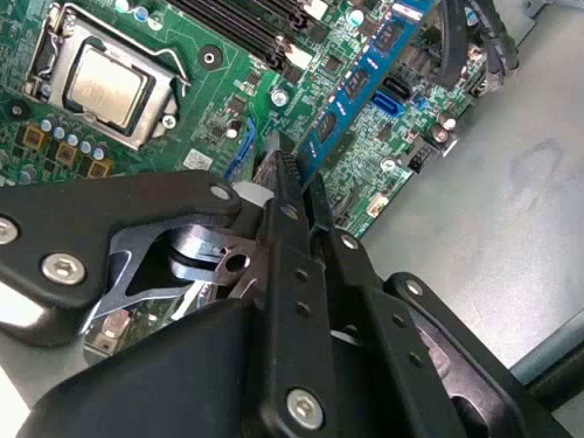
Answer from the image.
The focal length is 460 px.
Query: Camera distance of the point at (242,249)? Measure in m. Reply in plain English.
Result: Around 0.116 m.
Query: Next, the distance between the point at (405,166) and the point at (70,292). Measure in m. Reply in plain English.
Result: Looks like 0.239 m.
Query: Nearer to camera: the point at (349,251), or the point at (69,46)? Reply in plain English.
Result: That would be the point at (349,251).
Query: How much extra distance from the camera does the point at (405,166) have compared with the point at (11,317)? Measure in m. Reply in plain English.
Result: It's 0.213 m deeper.
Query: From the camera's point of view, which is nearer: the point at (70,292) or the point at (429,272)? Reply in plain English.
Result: The point at (70,292) is the nearer one.
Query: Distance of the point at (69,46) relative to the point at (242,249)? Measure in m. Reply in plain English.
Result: Somewhere around 0.188 m.
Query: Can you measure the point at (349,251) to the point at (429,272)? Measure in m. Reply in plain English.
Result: 0.173 m or so.
